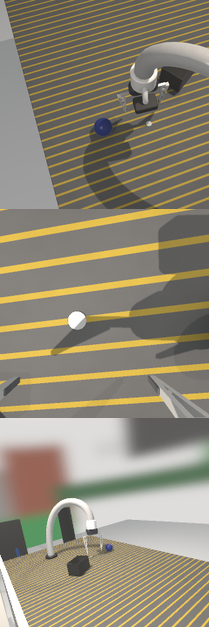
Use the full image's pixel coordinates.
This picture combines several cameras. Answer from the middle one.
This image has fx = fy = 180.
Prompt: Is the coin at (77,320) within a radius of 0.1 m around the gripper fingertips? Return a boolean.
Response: true

